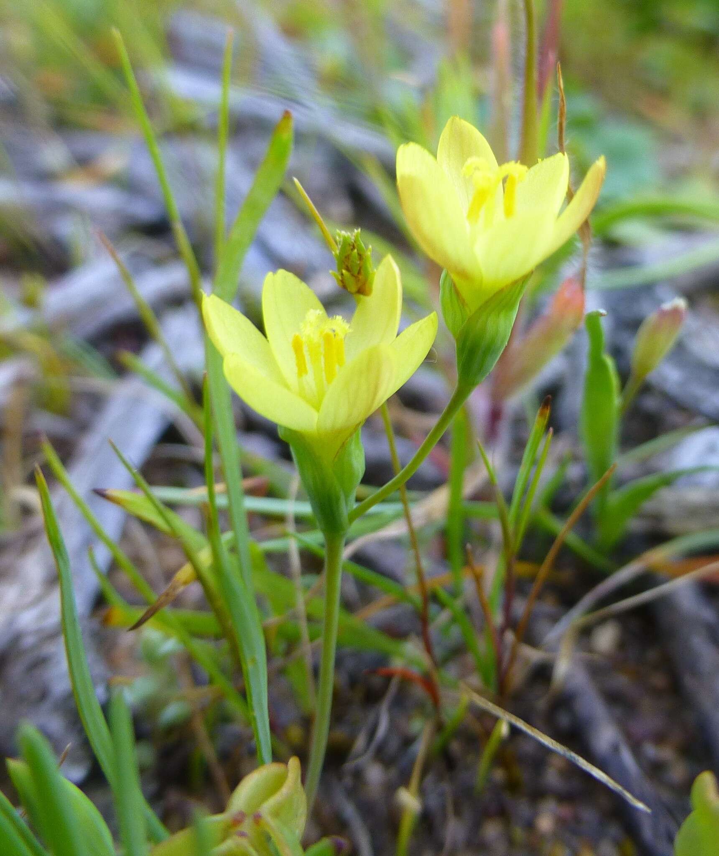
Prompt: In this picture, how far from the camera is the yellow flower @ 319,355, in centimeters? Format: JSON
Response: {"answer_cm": 8.8}

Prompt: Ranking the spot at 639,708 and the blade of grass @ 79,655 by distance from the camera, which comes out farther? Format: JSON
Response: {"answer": "spot at 639,708"}

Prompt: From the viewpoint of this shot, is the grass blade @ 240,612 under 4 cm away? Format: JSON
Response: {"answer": false}

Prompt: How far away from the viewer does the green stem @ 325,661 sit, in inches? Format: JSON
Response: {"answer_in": 3.5}

